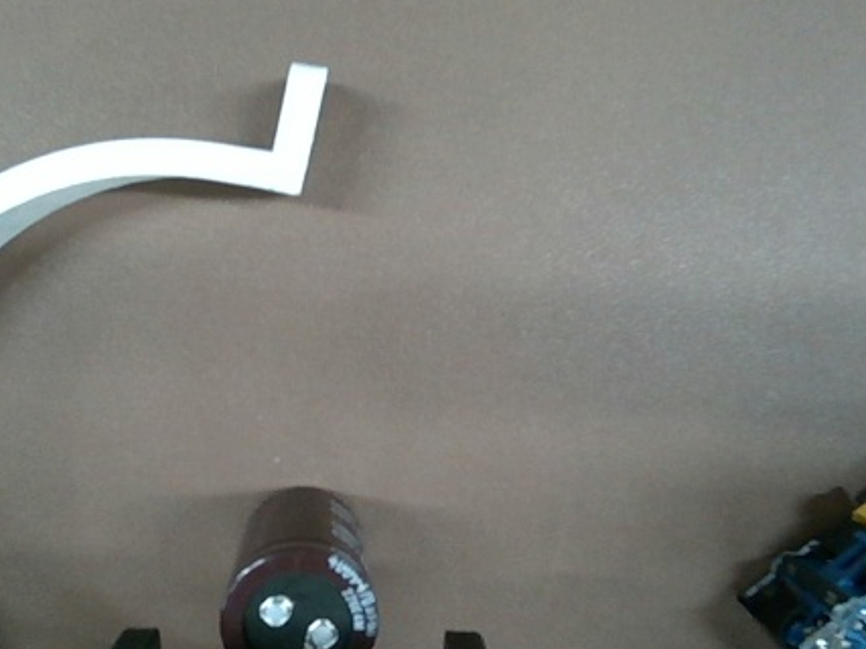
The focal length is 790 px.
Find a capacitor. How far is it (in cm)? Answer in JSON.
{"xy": [299, 613], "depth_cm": 14.3}
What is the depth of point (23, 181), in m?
0.154
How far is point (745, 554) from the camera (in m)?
0.195
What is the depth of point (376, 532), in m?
0.191
